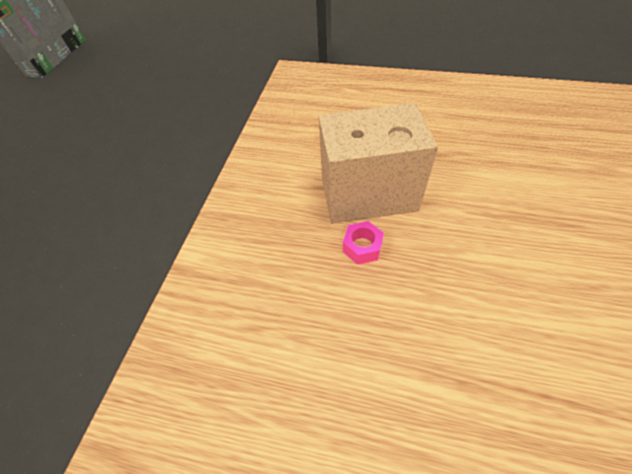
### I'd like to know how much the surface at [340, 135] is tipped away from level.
about 0°

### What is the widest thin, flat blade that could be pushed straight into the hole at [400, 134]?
about 2 cm

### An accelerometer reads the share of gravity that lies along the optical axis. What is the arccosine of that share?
about 35°

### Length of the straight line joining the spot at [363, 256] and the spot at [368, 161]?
about 8 cm

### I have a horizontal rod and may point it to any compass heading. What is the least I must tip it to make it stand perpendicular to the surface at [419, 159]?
about 0°

